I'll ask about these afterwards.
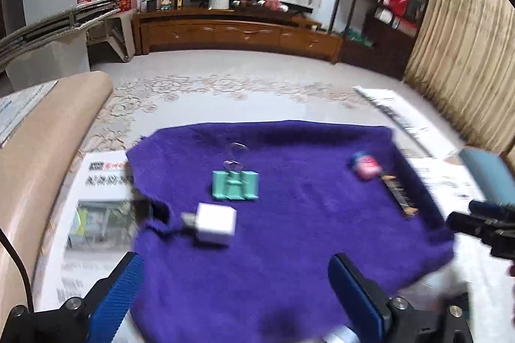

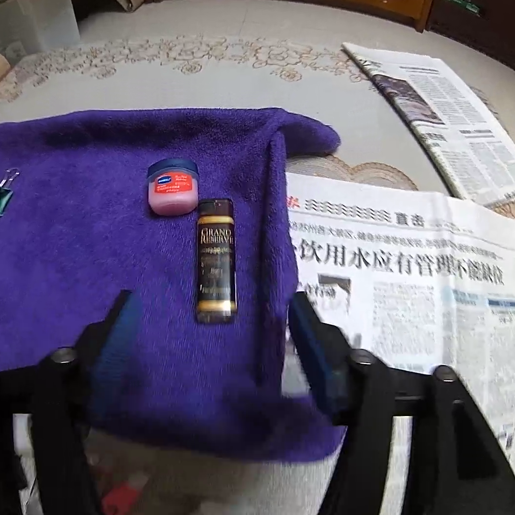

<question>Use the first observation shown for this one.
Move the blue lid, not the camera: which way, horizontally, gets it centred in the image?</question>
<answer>left</answer>
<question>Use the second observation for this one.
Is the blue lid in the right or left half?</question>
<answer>left</answer>
